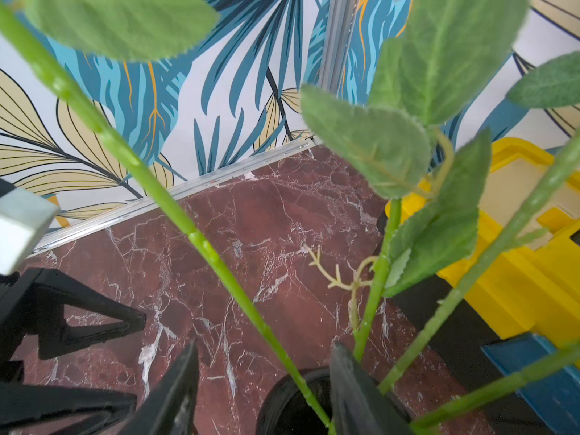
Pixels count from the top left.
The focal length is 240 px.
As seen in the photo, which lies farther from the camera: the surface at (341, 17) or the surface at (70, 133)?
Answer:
the surface at (341, 17)
